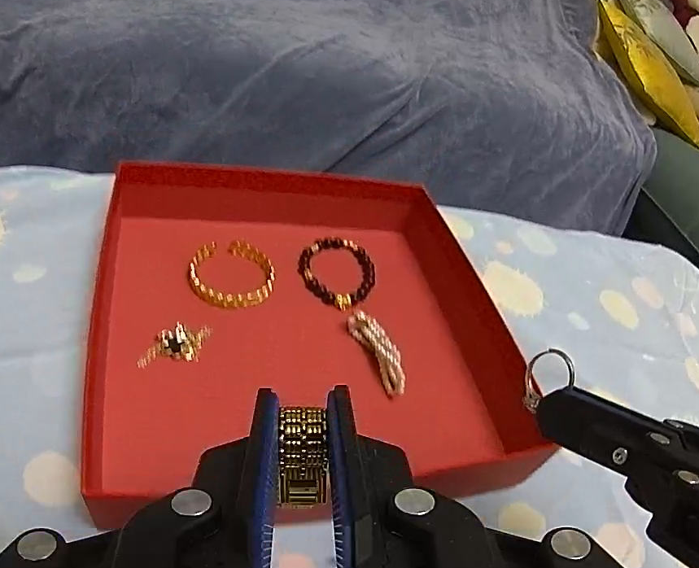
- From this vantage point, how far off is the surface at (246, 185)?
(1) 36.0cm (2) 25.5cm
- (1) 36.0cm
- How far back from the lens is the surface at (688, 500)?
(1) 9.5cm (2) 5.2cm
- (1) 9.5cm
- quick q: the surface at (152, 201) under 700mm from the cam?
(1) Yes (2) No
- (1) Yes
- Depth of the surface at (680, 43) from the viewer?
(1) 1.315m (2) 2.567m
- (1) 1.315m
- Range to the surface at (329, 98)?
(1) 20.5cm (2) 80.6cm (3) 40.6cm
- (2) 80.6cm
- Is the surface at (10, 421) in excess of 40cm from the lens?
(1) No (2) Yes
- (1) No
